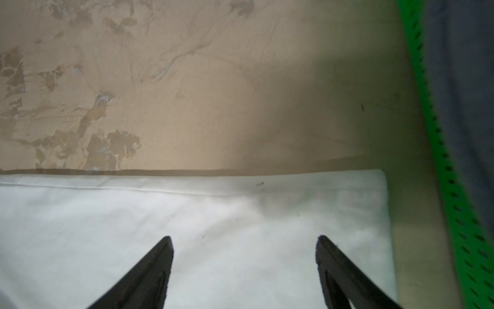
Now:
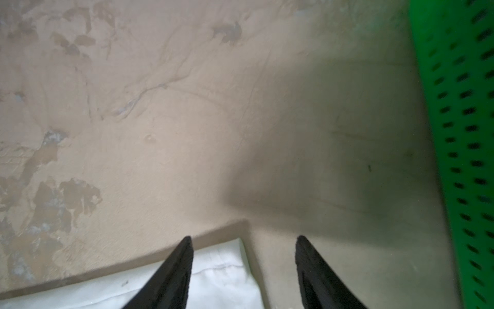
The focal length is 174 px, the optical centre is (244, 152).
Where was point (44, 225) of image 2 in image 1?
[94, 168]
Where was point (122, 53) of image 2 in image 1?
[158, 29]
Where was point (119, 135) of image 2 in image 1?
[155, 93]
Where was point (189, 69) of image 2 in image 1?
[211, 38]
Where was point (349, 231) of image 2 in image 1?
[345, 161]
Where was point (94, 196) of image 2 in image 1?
[134, 143]
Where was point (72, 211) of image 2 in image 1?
[116, 156]
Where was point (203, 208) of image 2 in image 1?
[223, 148]
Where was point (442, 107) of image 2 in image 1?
[418, 46]
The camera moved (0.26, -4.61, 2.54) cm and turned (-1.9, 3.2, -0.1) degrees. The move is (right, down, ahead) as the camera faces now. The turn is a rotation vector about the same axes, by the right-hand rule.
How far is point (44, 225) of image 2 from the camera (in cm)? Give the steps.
Same point in image 1: (94, 168)
Lens distortion: small
Without the rotation = (94, 168) rotated by (1.9, -3.2, 0.1) degrees = (77, 163)
Disparity in y = 163 - 225 = -62 px
Pixels from centre = 163 - 152 = 11 px
Depth = (focal length * move down - pixels from centre * move ahead) / disparity = (174 * (-4.61) - 11 * 2.54) / (-62) = (-802.14 - 27.94) / (-62) = -830.08 / (-62) = 13.4 cm
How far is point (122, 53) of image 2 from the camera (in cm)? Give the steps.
Same point in image 1: (158, 29)
Lens distortion: small, but non-square pixels can throw off triangulation
Depth ≈ 13.8 cm
